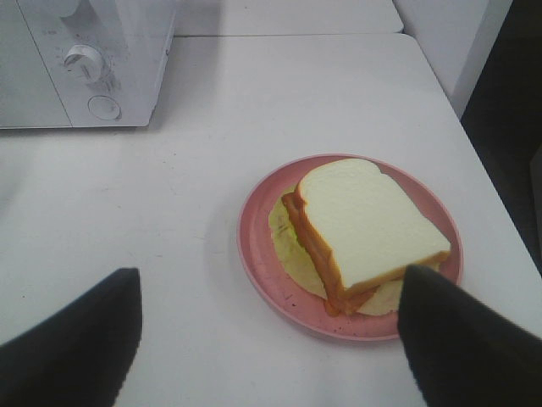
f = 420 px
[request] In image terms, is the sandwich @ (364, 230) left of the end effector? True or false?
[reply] false
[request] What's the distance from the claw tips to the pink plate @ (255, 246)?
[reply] 295 mm
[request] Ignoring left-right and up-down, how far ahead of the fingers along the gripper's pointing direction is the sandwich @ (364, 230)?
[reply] 233 mm
